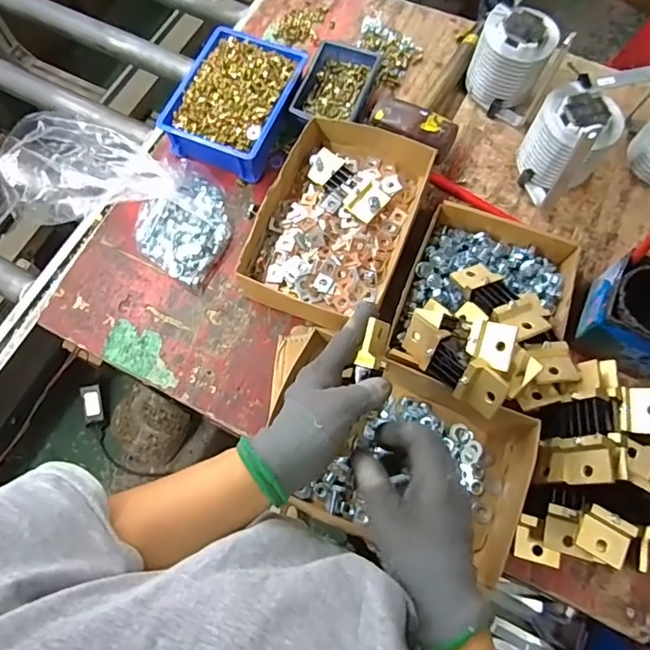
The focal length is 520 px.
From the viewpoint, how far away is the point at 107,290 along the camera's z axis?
2.193 ft

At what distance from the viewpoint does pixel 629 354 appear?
60.3 centimetres

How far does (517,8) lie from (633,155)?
25.2 cm

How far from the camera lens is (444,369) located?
0.569m

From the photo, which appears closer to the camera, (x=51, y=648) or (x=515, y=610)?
(x=51, y=648)

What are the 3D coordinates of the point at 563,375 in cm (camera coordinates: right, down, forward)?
(25.2, 5.1, 56.6)

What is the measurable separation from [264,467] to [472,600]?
6.74 inches

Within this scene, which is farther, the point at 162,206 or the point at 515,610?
the point at 515,610

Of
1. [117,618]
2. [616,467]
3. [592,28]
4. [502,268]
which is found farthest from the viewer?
[592,28]

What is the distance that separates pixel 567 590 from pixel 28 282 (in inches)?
30.38

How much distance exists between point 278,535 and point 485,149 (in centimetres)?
60.0

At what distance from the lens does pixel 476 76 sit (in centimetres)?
73.0

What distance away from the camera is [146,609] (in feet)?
0.821

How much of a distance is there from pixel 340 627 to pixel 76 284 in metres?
0.551

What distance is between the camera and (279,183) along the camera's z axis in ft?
2.147

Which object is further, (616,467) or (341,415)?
(616,467)

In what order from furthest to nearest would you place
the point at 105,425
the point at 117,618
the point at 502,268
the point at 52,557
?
the point at 105,425
the point at 502,268
the point at 52,557
the point at 117,618

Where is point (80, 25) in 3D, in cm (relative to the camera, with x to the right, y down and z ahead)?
(-41.8, -51.3, 82.8)

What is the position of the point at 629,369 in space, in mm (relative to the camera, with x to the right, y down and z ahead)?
(354, 50, 624)

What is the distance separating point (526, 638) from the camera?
1231 mm

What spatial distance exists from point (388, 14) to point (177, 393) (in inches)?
27.00

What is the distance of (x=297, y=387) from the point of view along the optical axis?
0.433 meters

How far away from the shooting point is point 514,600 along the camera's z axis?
122.2cm
